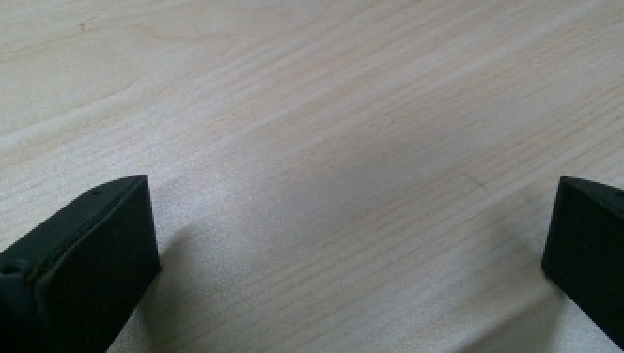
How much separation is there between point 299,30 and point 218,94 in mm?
46

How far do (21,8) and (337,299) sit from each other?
187mm

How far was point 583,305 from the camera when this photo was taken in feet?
0.29

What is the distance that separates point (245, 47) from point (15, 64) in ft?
0.31

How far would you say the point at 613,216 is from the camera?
3.09 inches

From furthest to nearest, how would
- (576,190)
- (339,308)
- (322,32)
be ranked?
(322,32)
(339,308)
(576,190)

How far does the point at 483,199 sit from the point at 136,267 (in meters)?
0.11

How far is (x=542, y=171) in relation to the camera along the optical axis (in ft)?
0.47

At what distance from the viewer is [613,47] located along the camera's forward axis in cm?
17.1

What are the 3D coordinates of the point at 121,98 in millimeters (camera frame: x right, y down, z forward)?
(-74, -31, 159)

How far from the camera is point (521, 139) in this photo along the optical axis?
0.15 metres

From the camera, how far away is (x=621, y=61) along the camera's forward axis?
0.551 feet

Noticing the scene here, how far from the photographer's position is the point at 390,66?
16.6 cm

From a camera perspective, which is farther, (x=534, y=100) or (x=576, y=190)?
(x=534, y=100)

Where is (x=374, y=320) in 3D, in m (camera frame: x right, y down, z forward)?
(0.019, 0.043, 0.122)

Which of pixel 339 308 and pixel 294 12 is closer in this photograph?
pixel 339 308

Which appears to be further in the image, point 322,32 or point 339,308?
point 322,32

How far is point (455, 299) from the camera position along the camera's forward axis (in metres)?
0.12

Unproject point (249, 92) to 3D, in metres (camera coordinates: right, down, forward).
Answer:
(-0.025, -0.033, 0.160)

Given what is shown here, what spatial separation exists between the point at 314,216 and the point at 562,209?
0.07 m

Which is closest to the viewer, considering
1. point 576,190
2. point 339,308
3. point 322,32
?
point 576,190

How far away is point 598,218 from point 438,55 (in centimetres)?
10.5

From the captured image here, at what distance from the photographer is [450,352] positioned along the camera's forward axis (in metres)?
0.12
